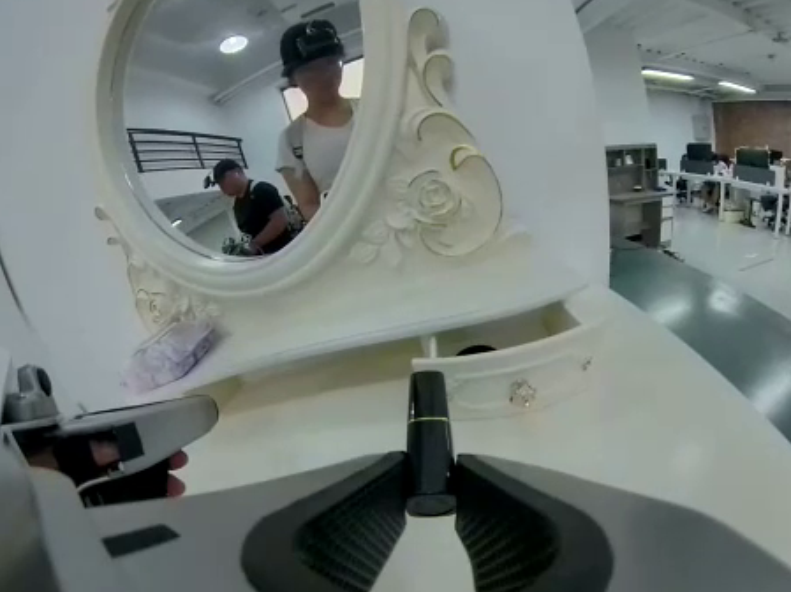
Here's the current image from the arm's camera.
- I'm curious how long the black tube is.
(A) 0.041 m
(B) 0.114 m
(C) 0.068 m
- C
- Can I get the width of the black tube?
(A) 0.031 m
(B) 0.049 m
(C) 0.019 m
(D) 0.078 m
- C
